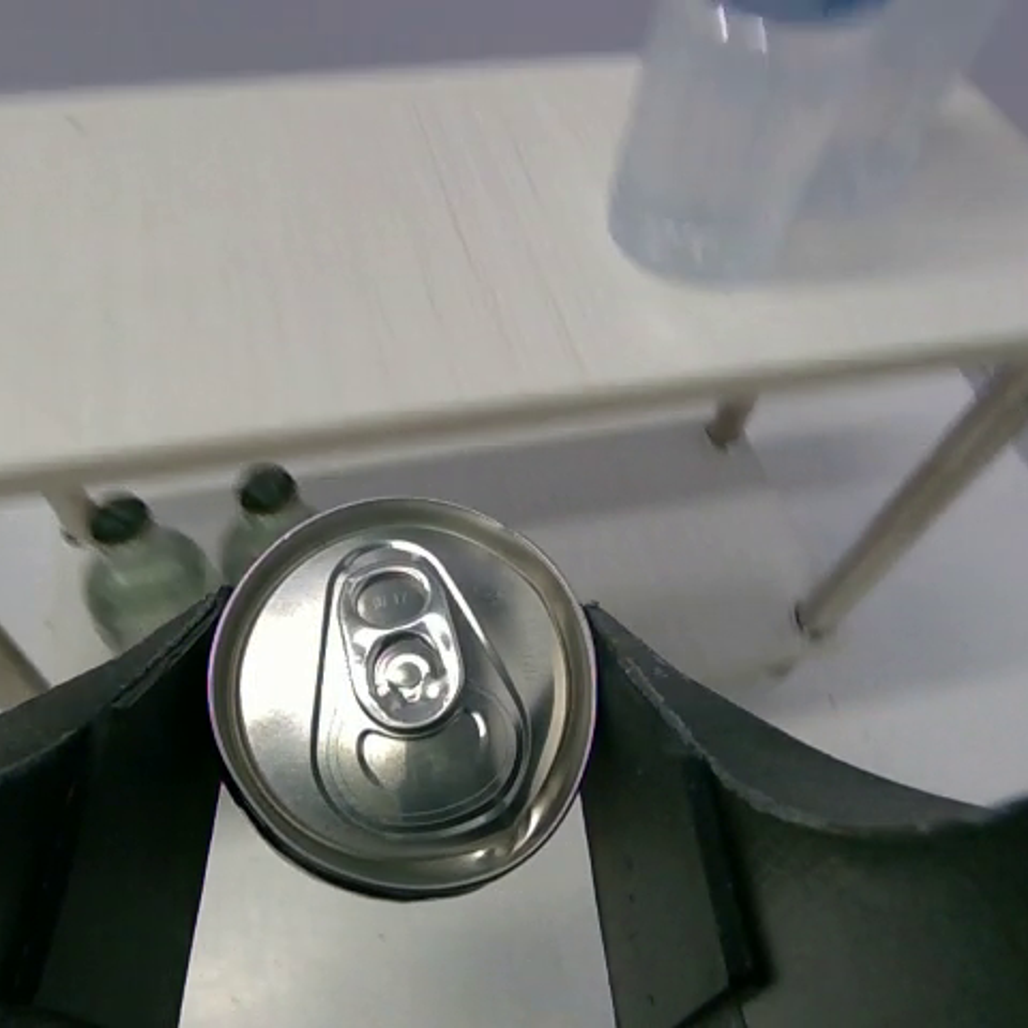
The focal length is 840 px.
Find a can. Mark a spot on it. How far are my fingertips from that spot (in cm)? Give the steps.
Where the fingertips would meet: pixel (408, 619), depth ≈ 14.9 cm
Can: pixel (405, 679), depth ≈ 11.5 cm
Forward = object depth - fingertip depth = 11.5 - 14.9 = -3.4 cm
Right of the fingertips ≈ 0.1 cm
Down from the fingertips ≈ 0.4 cm
Distance = sqrt(forward^2 + right^2 + down^2) = sqrt((-3.4)^2 + 0.1^2 + 0.4^2) = 3.4 cm
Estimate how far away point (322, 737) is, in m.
0.113
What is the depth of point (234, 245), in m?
0.302
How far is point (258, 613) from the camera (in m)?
0.119
